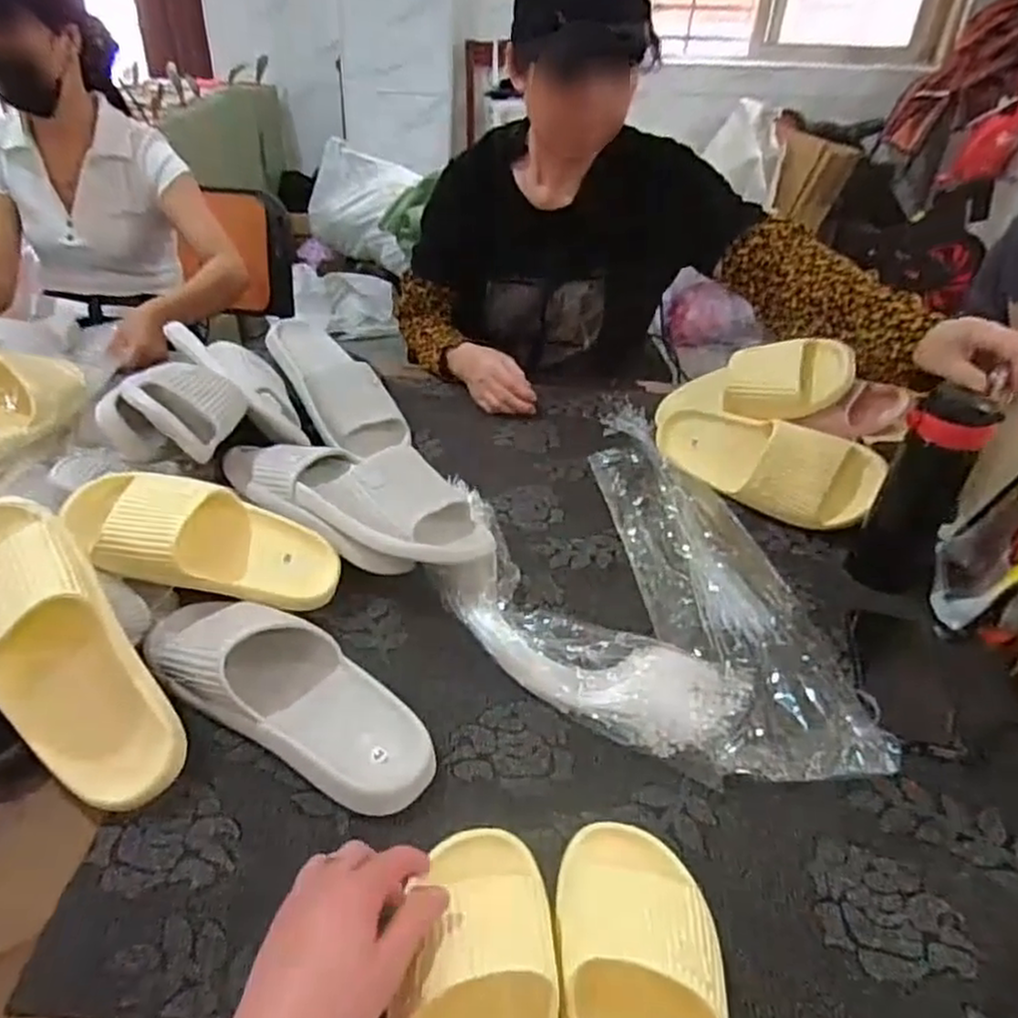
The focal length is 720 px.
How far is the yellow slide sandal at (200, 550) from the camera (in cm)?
65.6
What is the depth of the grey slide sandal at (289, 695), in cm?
58.2
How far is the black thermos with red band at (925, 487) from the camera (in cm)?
71.7
